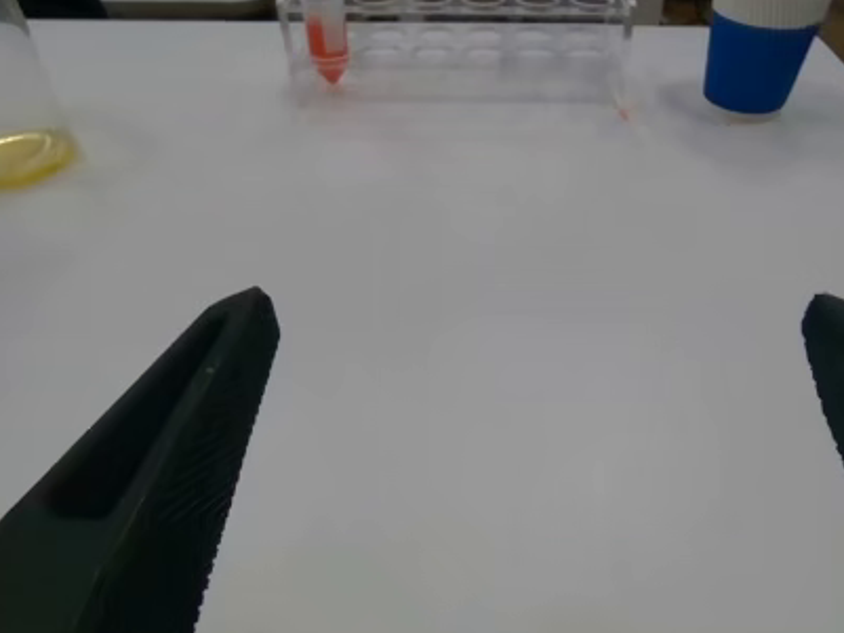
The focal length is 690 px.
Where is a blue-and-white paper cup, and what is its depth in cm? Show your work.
Pixel: (769, 17)
Endpoints: (709, 32), (812, 42)
Size in the image = √((812 − 709)² + (42 − 32)²) = 103 px
Actual size ≈ 6.6 cm
Depth = focal length × actual size ÷ size in the image = 690 × 6.6 ÷ 103 = 44.2 cm
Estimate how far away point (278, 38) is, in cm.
58.9
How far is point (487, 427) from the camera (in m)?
0.29
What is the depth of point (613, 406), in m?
0.30
